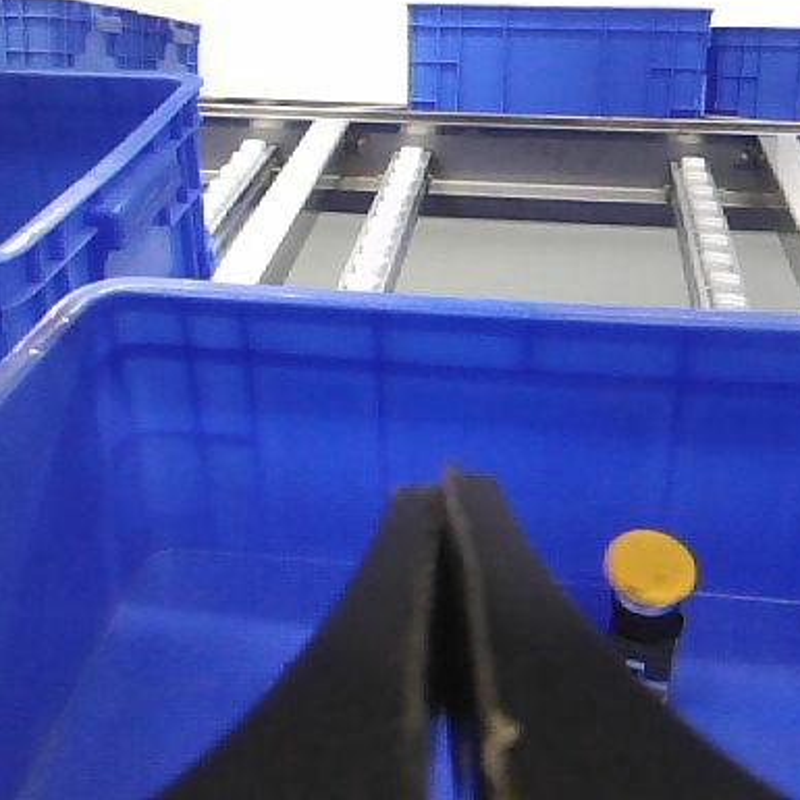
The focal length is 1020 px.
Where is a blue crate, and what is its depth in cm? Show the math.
Location: (501, 61)
Edges: (409, 58), (704, 63)
Size in the image = √((704 − 409)² + (63 − 58)²) = 295 px
Physical size ≈ 41.6 cm
Distance from the camera = focal length × physical size / size in the image = 1020 × 41.6 / 295 = 143.8 cm
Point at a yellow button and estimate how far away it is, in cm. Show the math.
Location: (649, 566)
Edges: (605, 569), (695, 569)
Size in the image = 695 − 605 = 90 px
Physical size ≈ 3.7 cm
Distance from the camera = focal length × physical size / size in the image = 1020 × 3.7 / 90 = 41.9 cm
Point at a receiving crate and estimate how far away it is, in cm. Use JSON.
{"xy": [44, 181], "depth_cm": 82.4}
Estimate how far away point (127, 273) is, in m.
0.66
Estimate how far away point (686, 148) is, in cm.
110.2
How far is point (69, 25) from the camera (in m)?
1.56
